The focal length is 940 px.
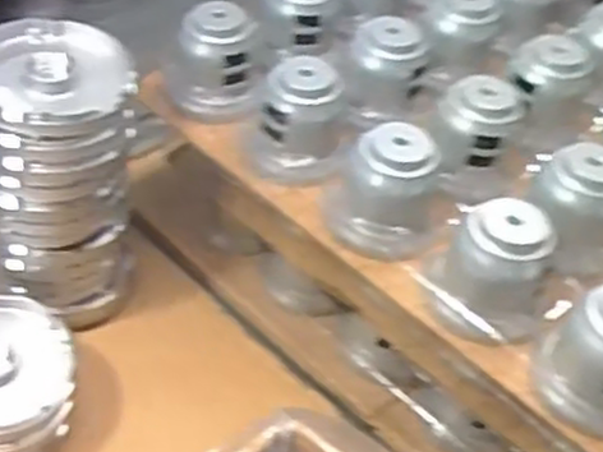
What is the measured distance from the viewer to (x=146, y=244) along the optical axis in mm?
929

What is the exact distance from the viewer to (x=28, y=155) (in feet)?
2.305

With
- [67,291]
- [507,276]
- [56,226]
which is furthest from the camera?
[67,291]

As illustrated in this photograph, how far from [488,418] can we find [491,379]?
0.291ft

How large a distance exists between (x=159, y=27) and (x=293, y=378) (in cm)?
63.8

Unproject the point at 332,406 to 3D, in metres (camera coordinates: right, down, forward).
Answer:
(0.029, 0.168, 0.873)

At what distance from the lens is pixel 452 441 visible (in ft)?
2.738

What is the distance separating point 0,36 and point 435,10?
15.61 inches

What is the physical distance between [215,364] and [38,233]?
0.729 ft

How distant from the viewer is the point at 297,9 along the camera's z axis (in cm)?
85.2

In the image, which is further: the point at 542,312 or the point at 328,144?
the point at 328,144

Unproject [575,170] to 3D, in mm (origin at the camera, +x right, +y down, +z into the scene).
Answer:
(211, -43, 749)

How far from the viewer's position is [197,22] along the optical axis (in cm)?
80.8

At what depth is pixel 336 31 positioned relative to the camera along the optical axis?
3.087 ft

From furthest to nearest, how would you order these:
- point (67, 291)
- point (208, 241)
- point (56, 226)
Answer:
point (208, 241) → point (67, 291) → point (56, 226)

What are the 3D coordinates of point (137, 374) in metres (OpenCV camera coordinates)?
(-0.155, 0.140, 0.873)

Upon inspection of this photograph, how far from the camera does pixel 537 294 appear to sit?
2.325 ft

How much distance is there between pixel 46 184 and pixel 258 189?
0.184 m

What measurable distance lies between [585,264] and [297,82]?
0.881 ft

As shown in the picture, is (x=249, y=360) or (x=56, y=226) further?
(x=249, y=360)

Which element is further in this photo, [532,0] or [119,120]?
[532,0]

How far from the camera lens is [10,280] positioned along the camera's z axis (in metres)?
0.812

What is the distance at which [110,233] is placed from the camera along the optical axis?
0.834m
